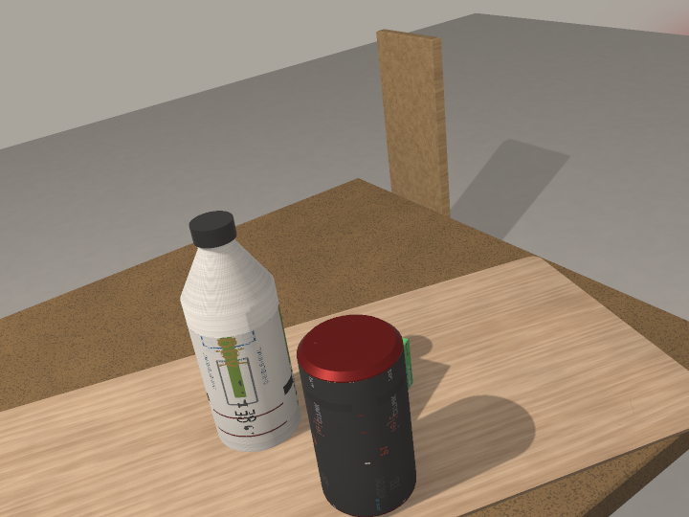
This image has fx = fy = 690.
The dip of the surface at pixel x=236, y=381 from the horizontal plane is 90°.
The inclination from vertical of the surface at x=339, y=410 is 0°.
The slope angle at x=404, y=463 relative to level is 90°.
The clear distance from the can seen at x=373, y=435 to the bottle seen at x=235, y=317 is 46 millimetres.
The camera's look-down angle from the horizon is 29°.
